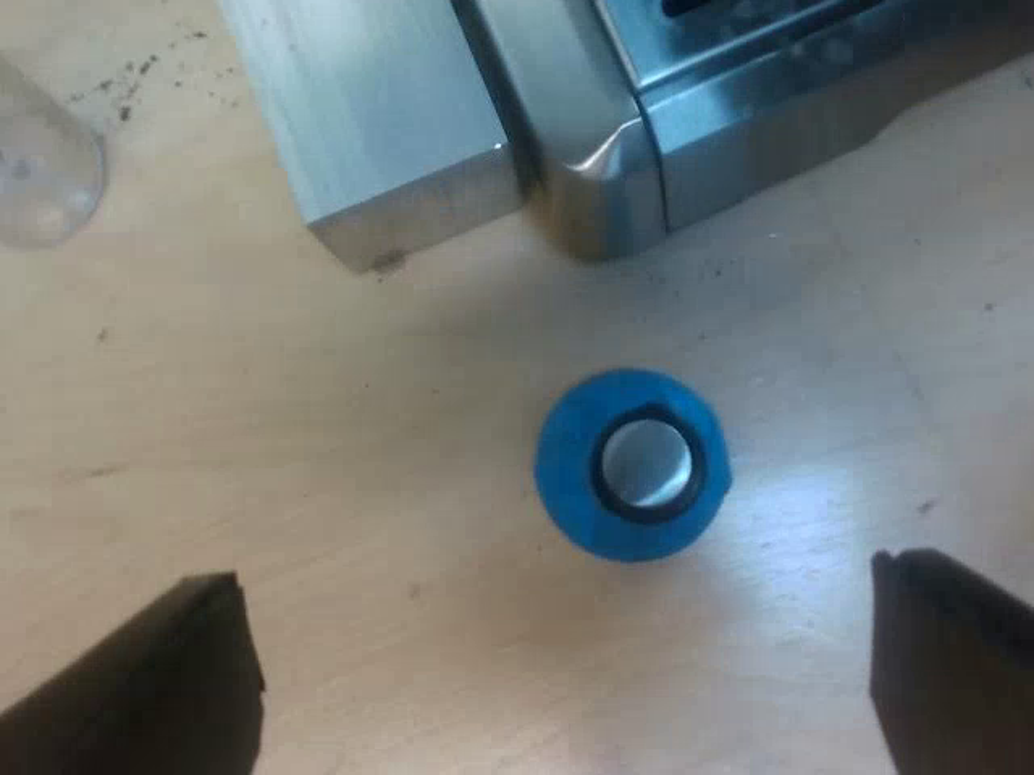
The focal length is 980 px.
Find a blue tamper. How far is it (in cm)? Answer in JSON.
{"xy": [634, 465], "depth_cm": 19.4}
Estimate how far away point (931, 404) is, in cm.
26.2
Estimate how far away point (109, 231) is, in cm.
27.8
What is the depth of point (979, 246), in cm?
26.6
